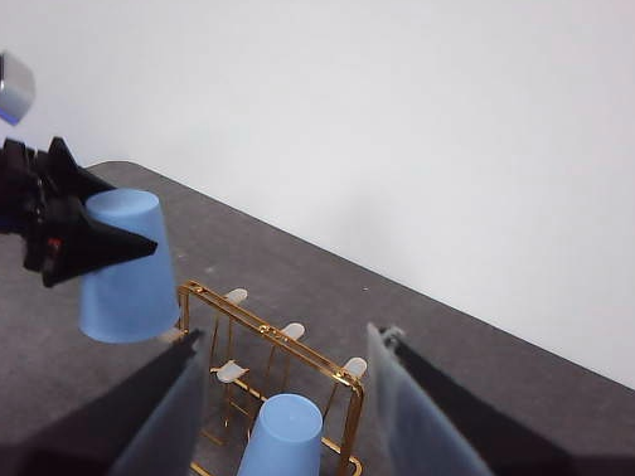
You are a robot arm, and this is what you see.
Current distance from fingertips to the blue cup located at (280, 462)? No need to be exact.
0.38 m
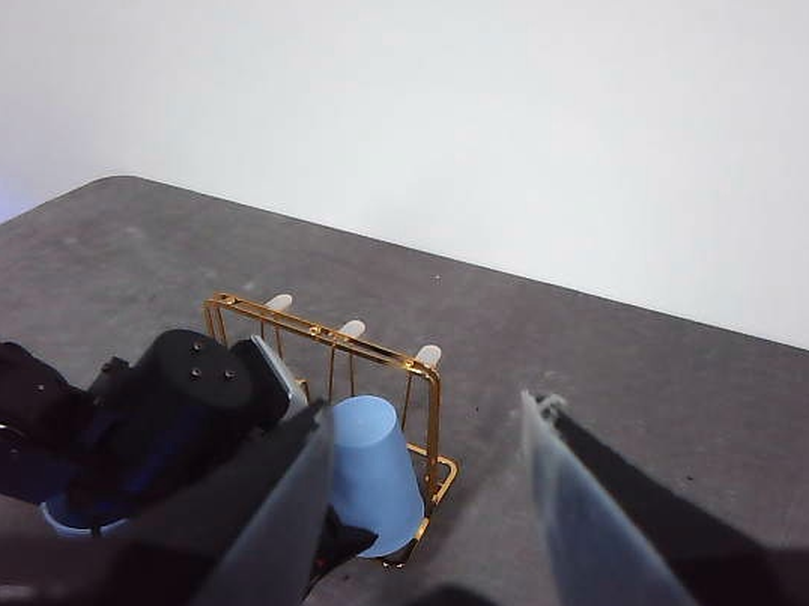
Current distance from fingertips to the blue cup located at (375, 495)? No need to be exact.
0.40 m
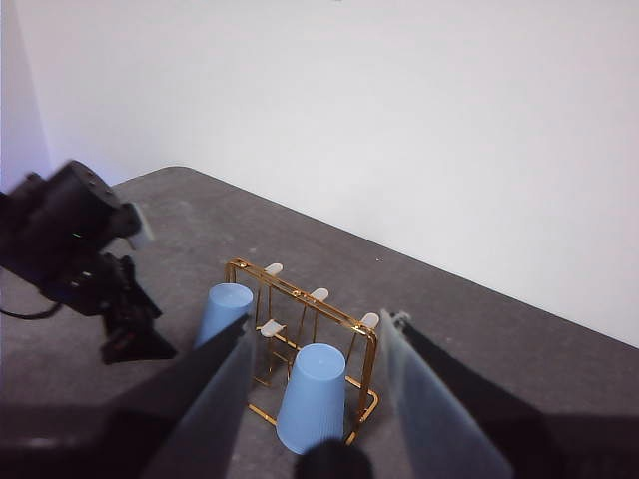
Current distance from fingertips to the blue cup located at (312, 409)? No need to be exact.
0.39 m
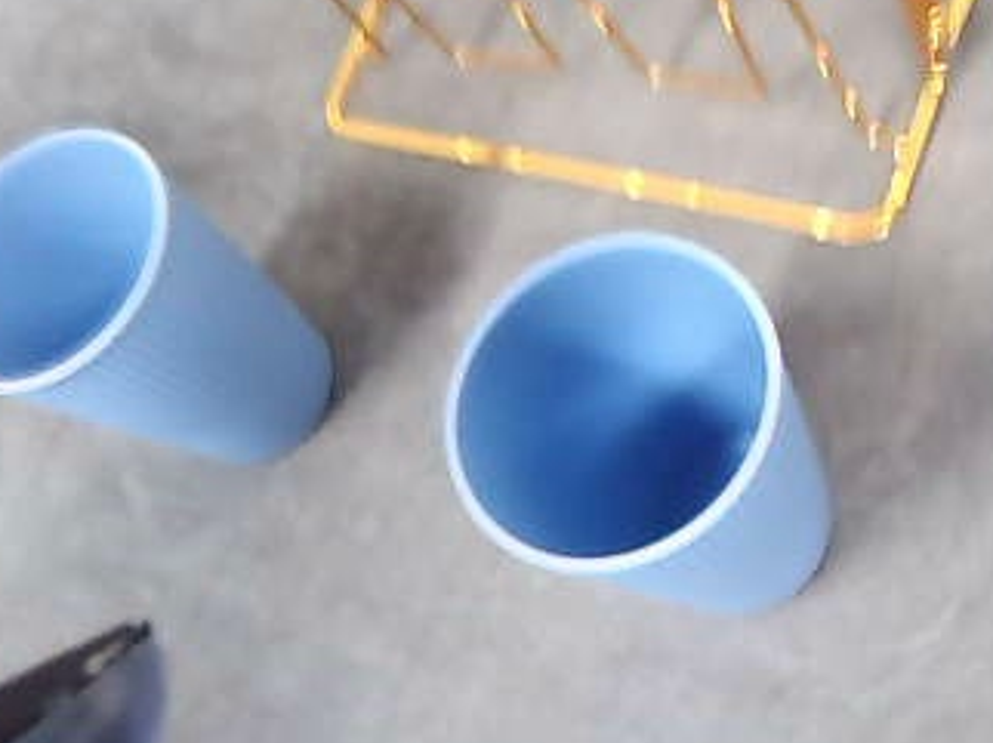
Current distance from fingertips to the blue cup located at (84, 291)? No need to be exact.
0.37 m
